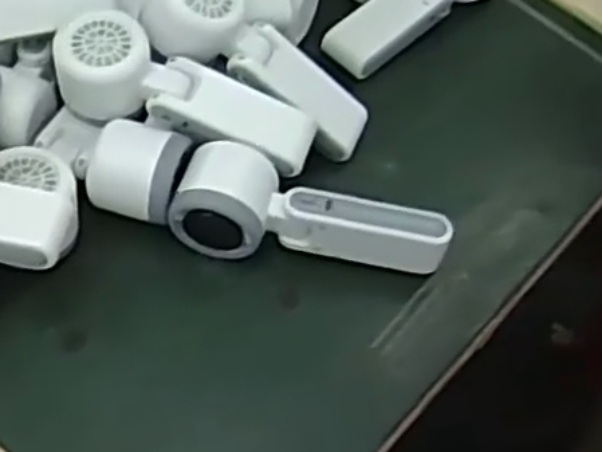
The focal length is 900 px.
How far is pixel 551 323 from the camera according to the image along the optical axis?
1392mm

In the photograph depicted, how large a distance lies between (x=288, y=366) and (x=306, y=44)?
0.825 ft

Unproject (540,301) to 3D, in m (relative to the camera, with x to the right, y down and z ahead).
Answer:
(0.374, 0.117, 1.404)

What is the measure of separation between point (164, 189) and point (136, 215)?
0.088ft

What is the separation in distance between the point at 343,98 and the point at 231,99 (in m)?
0.083

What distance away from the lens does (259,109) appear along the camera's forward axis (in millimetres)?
567

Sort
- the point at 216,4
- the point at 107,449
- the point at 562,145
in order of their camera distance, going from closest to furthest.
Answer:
the point at 107,449
the point at 216,4
the point at 562,145

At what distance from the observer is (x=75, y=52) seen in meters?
0.542

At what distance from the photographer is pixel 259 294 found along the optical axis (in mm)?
555

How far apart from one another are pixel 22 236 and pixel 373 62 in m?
0.293

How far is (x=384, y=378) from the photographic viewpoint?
0.528m

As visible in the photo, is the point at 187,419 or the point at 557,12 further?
the point at 557,12

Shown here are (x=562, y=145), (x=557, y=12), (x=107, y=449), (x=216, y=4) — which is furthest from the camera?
(x=557, y=12)

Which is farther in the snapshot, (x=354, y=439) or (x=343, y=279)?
(x=343, y=279)

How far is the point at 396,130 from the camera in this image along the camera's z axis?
63.3 cm

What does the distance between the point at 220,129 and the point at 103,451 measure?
20.2cm

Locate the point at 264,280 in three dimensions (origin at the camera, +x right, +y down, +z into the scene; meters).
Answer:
(-0.022, 0.034, 0.561)

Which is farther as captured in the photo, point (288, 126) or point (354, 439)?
point (288, 126)

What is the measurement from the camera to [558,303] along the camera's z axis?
137.3 cm

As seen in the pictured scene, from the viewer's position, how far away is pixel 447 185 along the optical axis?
0.611 metres

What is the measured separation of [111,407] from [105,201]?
124 mm

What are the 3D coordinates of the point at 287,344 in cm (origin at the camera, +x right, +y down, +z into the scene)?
(-0.8, 7.0, 53.8)

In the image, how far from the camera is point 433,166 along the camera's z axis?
620 millimetres
